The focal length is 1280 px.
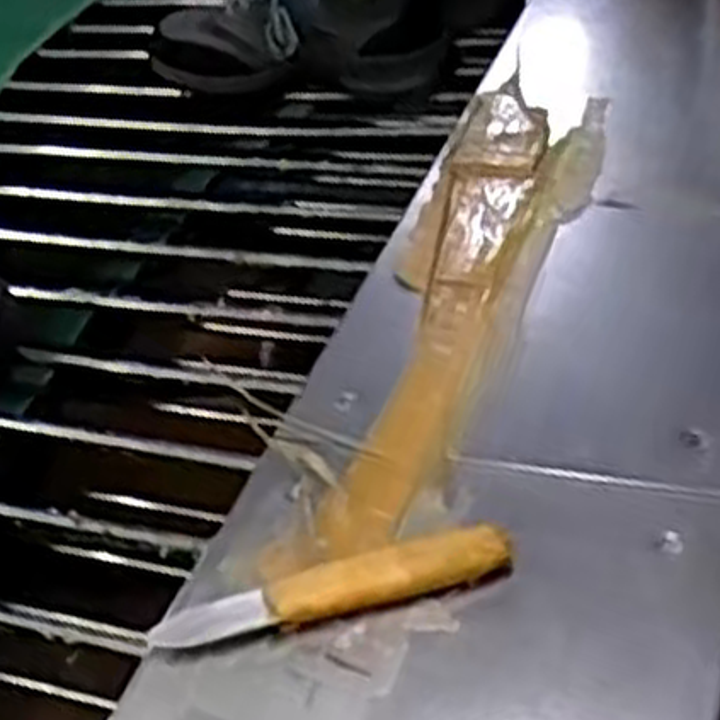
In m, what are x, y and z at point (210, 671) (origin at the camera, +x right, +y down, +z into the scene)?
(-0.066, 0.136, 0.564)

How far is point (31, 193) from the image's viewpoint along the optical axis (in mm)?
1054

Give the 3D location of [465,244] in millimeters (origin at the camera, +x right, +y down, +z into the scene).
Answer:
(66, -73, 809)

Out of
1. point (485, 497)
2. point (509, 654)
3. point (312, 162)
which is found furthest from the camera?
point (312, 162)

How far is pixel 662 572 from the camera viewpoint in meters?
0.586

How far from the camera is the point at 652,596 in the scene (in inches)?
22.72

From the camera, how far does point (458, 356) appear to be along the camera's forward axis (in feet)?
2.369

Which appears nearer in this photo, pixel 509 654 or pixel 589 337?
pixel 509 654

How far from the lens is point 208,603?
23.07 inches

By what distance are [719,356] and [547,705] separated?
0.251m

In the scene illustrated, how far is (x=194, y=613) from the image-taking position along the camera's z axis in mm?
584

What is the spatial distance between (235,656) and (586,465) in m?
0.198

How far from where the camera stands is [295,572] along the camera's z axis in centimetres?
60.8

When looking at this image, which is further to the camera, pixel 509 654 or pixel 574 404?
pixel 574 404

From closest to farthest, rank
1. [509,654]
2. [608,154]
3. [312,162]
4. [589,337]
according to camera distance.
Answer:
[509,654] → [589,337] → [608,154] → [312,162]

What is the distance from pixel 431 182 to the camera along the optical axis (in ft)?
2.944

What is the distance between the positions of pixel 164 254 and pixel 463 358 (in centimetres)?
29.1

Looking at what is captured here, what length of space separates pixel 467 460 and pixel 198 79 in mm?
597

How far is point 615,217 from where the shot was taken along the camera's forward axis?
837 millimetres

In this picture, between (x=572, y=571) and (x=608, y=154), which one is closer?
(x=572, y=571)

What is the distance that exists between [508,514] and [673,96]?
0.540 meters

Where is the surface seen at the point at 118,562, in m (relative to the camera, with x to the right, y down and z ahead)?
(-0.135, 0.113, 0.716)

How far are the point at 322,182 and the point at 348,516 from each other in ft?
1.411
